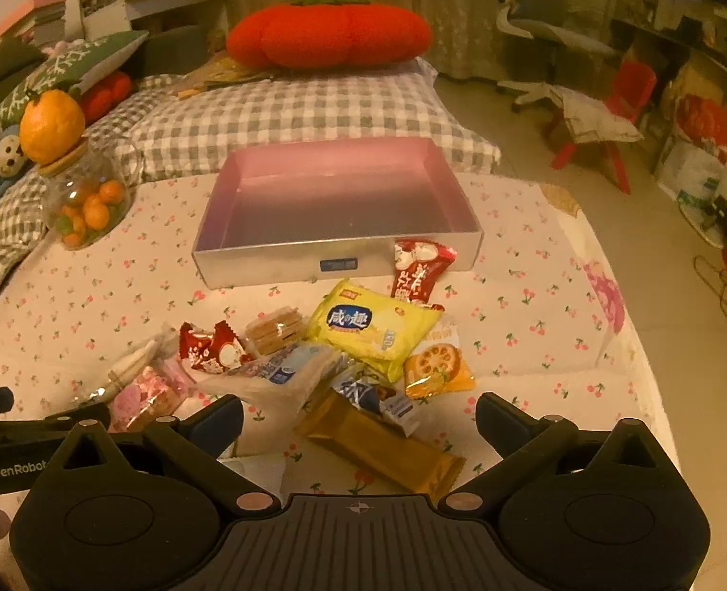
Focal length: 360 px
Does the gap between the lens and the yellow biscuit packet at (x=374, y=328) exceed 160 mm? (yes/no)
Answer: yes
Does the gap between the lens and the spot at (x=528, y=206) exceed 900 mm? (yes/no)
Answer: no
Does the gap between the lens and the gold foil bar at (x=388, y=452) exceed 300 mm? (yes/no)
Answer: no
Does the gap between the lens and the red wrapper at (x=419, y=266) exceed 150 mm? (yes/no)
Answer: yes
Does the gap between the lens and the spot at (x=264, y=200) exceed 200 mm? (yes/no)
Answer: yes
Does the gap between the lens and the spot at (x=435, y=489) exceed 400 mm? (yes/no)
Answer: no
